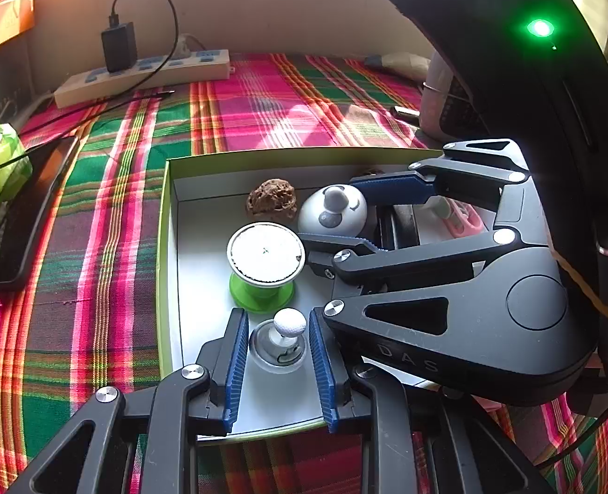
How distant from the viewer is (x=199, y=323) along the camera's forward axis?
0.13 metres

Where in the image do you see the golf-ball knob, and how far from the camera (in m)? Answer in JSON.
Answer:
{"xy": [289, 323], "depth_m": 0.106}

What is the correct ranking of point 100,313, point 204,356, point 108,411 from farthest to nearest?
point 100,313
point 204,356
point 108,411

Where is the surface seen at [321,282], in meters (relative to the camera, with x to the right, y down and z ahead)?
(0.009, 0.019, 0.156)

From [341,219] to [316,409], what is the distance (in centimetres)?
9.4

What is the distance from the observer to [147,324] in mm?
126

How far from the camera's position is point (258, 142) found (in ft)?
0.75

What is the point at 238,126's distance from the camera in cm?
24.1

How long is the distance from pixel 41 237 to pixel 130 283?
0.303ft

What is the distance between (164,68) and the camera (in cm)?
27.9

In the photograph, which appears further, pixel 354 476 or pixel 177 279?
pixel 177 279

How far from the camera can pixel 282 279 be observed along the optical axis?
0.12 meters

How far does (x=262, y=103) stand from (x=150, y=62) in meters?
0.20

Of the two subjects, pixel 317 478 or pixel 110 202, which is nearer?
pixel 317 478

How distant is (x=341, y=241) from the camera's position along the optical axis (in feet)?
0.41

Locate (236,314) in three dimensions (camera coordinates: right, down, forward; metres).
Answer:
(-0.027, 0.027, 0.111)

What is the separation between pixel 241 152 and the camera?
160 millimetres

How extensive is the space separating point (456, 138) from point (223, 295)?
0.29m
